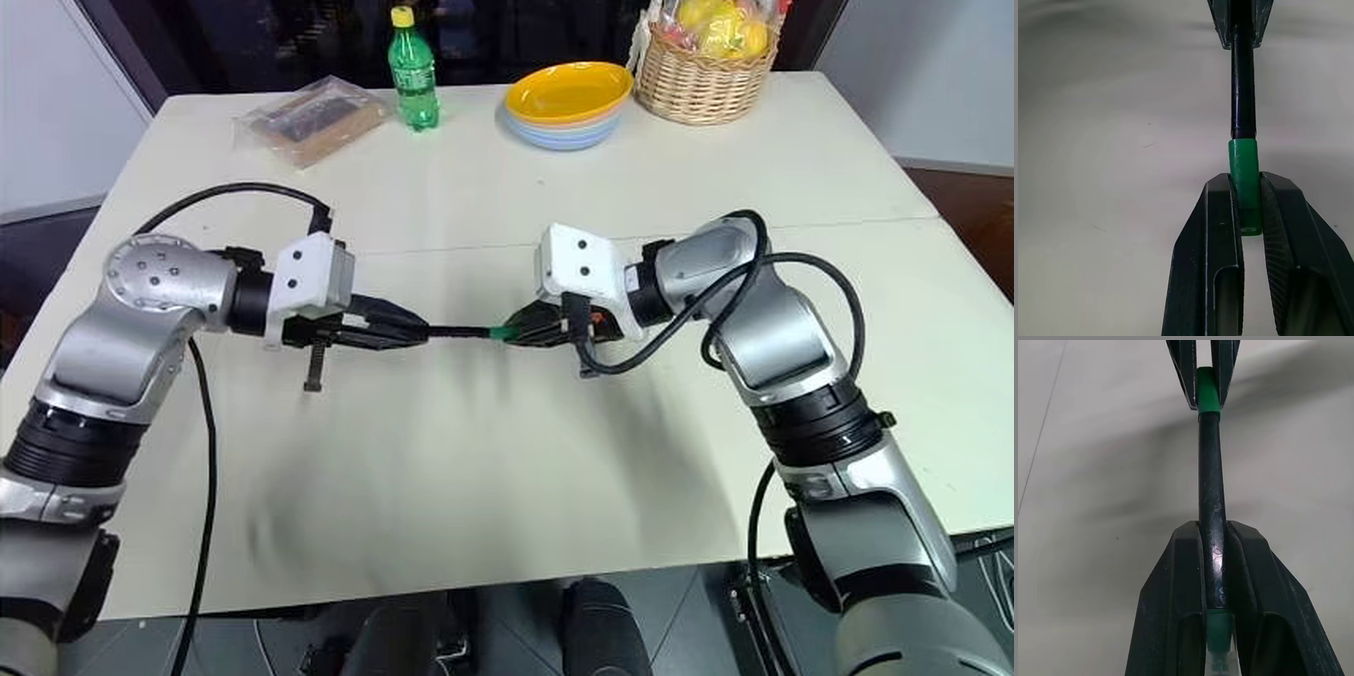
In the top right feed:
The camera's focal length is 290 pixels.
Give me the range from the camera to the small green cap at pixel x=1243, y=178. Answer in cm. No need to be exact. 9
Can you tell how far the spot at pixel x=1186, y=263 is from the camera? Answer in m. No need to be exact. 0.06
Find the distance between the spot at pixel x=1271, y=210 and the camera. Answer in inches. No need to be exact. 3
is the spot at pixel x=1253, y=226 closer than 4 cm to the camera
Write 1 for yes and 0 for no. 0
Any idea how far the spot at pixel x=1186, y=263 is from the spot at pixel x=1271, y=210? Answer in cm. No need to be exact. 3
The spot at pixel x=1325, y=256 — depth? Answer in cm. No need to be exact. 6
